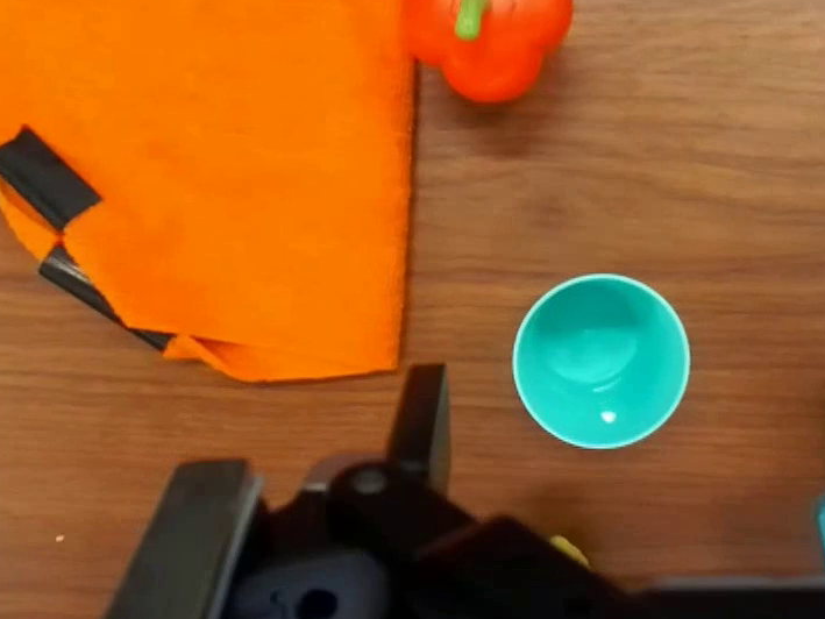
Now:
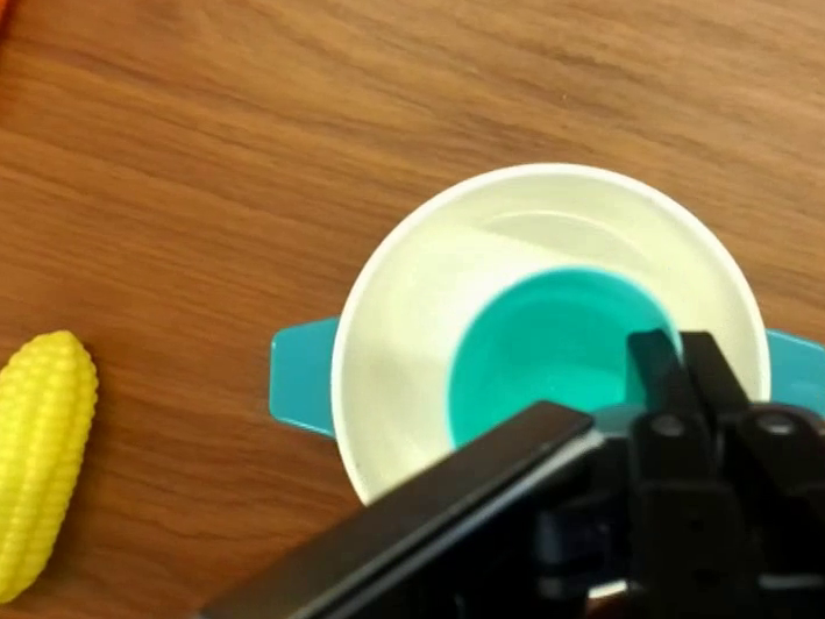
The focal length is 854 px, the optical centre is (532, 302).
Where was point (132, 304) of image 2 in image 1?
[592, 490]
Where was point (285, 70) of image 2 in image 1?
[678, 230]
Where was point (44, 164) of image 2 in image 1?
[476, 383]
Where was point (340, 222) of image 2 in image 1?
[768, 360]
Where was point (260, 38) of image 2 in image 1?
[645, 207]
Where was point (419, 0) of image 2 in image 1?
[790, 124]
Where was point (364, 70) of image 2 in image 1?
[754, 207]
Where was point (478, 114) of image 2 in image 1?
out of view
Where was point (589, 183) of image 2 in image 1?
out of view
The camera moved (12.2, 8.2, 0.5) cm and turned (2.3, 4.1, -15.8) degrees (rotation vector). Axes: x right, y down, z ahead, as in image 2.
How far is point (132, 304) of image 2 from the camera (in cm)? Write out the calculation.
In image 1: (592, 490)
Lens distortion: small
Corrected for the turn = (592, 490) rotated by (-2.3, -4.1, 15.8) degrees = (473, 527)
Shift in x = 473 − 132 = 341 px
Pixels from centre = 473 − 532 = -59 px
Depth = (focal length × move right − pixels from centre × move ahead) / shift = (854 × 12.2 − (-59) × 0.5) / 341 = (10418.8 − (-29.5)) / 341 = 10448.3 / 341 = 30.6 cm
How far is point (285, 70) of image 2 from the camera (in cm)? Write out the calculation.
In image 1: (678, 230)
Lens distortion: small
Corrected for the turn = (678, 230) rotated by (-2.3, -4.1, 15.8) degrees = (626, 298)
Shift in x = 626 − 285 = 341 px
Pixels from centre = 626 − 532 = 94 px
Depth = (focal length × move right − pixels from centre × move ahead) / shift = (854 × 12.2 − 94 × 0.5) / 341 = (10418.8 − 47) / 341 = 10371.8 / 341 = 30.4 cm
